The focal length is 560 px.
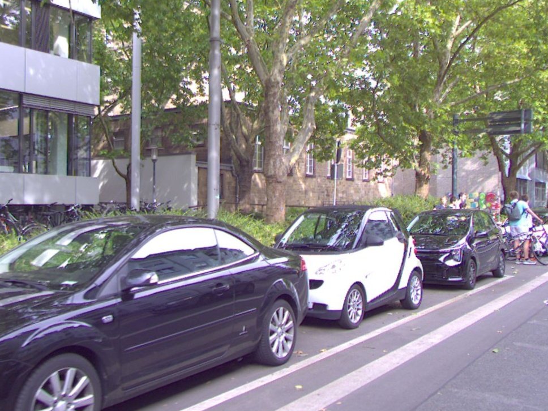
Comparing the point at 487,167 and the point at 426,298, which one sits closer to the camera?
the point at 426,298

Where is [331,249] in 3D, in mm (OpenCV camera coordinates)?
(730, 555, 7469)

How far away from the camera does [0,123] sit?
2638 centimetres

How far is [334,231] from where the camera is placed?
918 cm

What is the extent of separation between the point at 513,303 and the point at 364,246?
3106 mm

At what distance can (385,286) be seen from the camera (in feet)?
26.2

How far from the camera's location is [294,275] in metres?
5.74

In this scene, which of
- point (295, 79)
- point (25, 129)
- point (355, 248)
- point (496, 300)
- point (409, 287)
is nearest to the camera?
point (355, 248)

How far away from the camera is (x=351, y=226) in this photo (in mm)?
9075

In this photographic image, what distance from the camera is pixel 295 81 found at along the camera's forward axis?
645 inches

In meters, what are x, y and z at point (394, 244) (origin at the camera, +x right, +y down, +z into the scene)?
(1.67, 0.52, 8.21)

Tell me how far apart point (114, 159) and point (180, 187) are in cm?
631

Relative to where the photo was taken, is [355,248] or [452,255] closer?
[355,248]

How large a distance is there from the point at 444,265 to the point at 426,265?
197 centimetres

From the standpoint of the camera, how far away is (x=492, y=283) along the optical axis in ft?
38.0

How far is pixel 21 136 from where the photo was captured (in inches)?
832

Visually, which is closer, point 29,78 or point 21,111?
point 29,78

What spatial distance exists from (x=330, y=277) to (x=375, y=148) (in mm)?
35441

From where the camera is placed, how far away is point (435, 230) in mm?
11702

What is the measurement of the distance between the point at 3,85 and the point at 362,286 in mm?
17939

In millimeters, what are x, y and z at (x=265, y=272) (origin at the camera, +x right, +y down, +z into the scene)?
(-87, 600, 5303)

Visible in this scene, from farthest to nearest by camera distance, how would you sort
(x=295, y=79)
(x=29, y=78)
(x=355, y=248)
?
1. (x=29, y=78)
2. (x=295, y=79)
3. (x=355, y=248)

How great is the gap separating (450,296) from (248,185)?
1909 centimetres
